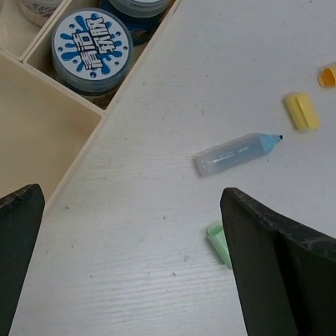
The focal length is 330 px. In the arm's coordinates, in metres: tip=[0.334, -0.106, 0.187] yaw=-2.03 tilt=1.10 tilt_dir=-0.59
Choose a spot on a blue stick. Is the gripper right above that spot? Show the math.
Blue stick: at (236, 155)
Going straight down, the gripper lands at: (95, 208)
Gap right in the image ≈ 0.142 m
Gap up in the image ≈ 0.055 m
Image right, in the arm's axes = (cos(yaw), sin(yaw)) = (cos(-2.03), sin(-2.03)) = (-0.443, -0.896)
Image up, in the arm's axes = (-sin(yaw), cos(yaw)) = (0.896, -0.443)
Move = gap right * image right + gap up * image up = 0.142 * (-0.443, -0.896) + 0.055 * (0.896, -0.443) = (-0.014, -0.152) m
Goal = tip + move = (0.334, -0.106) + (-0.014, -0.152) = (0.320, -0.258) m
Length of the move = sqrt((-0.014)^2 + (-0.152)^2) = 0.153 m
Lined up (within 0.02 m)? 0.153 >= 0.02, so no
